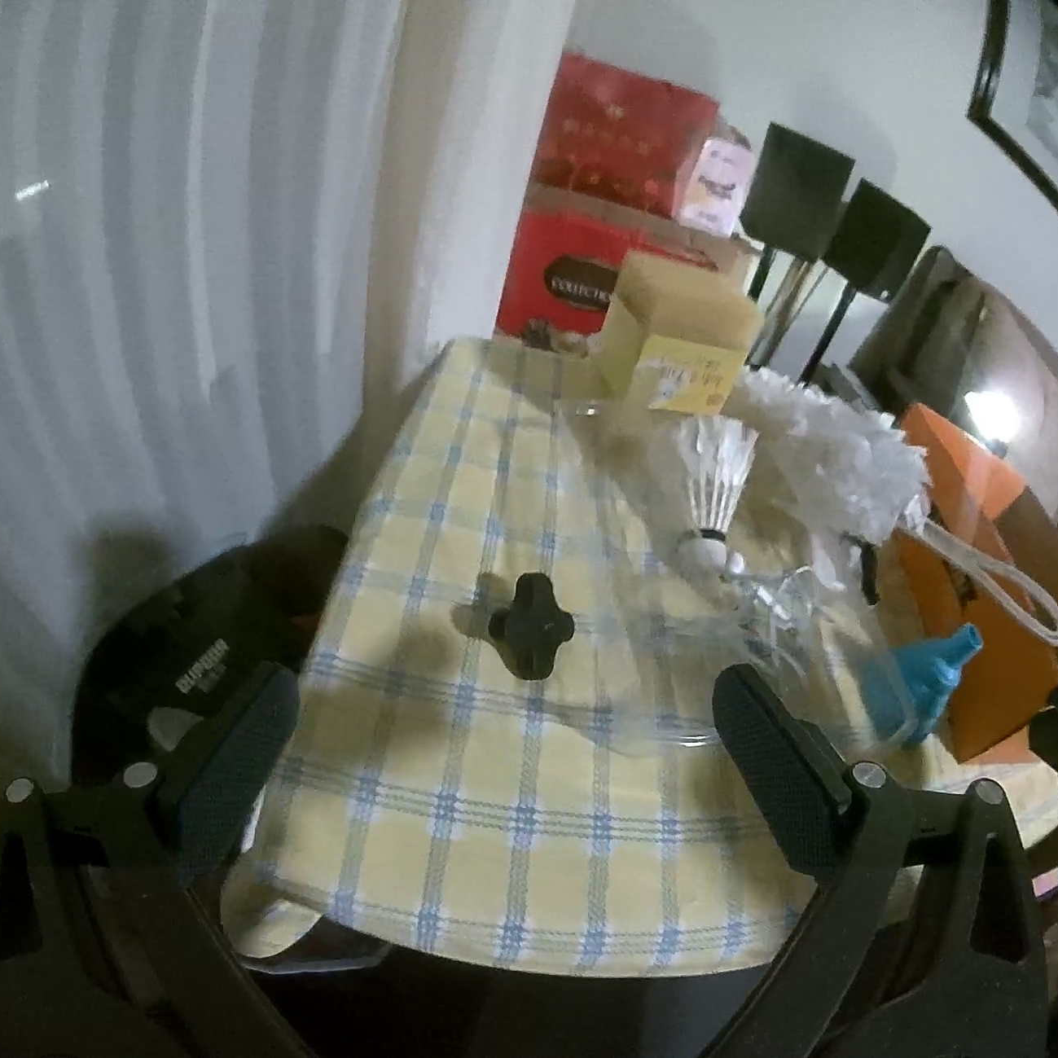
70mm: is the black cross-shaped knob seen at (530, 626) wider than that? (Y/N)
N
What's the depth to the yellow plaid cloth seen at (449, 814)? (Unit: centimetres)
15.9cm
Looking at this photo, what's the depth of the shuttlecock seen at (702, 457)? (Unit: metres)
0.253m
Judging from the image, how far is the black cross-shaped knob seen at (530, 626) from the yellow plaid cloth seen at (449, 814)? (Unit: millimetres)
82mm
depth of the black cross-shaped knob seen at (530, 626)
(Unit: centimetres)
20.4cm
